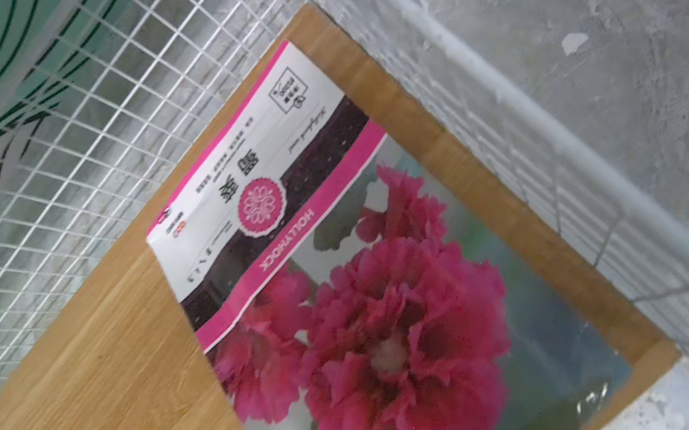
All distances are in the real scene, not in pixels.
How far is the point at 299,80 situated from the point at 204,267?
0.088 metres

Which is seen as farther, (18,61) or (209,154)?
(18,61)

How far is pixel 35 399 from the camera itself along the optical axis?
0.222 metres

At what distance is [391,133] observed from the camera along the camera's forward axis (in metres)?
0.155

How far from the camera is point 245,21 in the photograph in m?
0.206

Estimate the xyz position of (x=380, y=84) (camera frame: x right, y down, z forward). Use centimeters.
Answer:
(1.6, -5.0, 16.4)

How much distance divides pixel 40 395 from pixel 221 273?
139 mm

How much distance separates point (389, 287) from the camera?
0.137m

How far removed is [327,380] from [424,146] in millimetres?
88

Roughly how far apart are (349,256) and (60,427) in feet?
0.597

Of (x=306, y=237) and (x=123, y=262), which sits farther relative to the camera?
(x=123, y=262)

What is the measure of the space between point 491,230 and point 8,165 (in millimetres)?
343

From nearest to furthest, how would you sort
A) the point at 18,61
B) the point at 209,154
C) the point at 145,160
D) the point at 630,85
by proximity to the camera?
the point at 630,85
the point at 209,154
the point at 145,160
the point at 18,61

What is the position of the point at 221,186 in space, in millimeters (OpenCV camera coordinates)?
(-55, -12, 184)

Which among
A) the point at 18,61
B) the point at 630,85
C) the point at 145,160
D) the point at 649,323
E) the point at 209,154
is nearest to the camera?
the point at 649,323

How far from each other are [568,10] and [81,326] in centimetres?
26.5

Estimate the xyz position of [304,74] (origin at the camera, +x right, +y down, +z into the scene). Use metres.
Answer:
(-0.017, -0.057, 0.175)

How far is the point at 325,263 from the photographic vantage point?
15.1 centimetres

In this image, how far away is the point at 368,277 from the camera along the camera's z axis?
0.465 ft

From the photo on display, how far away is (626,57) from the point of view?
0.137 m

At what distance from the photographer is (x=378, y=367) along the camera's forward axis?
0.439ft

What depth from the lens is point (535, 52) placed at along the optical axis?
151mm

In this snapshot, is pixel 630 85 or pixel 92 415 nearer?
pixel 630 85
